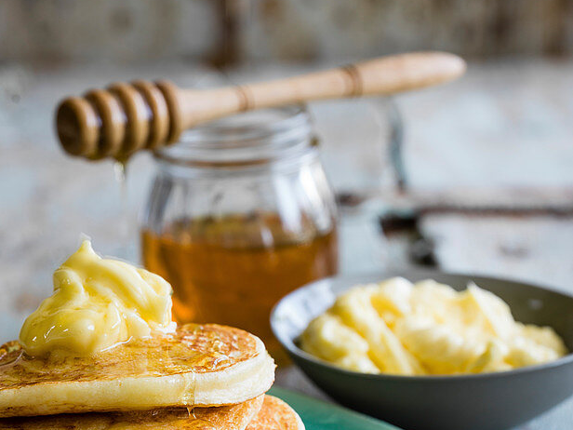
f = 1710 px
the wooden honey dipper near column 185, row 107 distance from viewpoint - 68.6 centimeters
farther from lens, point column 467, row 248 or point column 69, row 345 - point column 467, row 248
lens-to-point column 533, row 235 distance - 89.9 centimeters
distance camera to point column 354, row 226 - 92.7 centimeters
